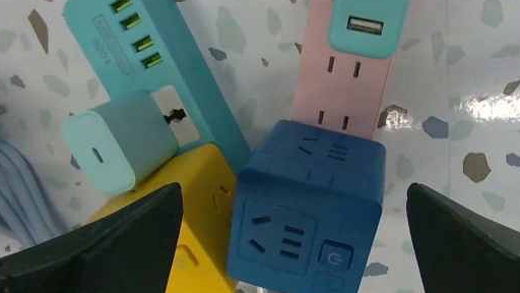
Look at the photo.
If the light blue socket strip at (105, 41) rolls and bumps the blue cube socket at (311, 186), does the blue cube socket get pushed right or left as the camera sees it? right
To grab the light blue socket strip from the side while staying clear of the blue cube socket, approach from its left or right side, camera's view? left
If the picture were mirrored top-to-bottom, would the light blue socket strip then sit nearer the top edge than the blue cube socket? no
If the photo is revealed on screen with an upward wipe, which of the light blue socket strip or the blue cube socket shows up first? the blue cube socket
